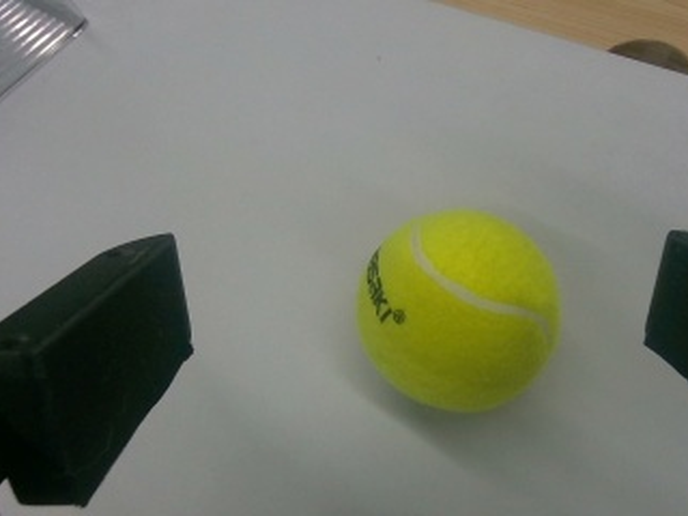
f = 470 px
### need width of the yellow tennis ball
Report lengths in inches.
2.4 inches

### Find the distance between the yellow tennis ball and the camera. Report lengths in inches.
5.0 inches

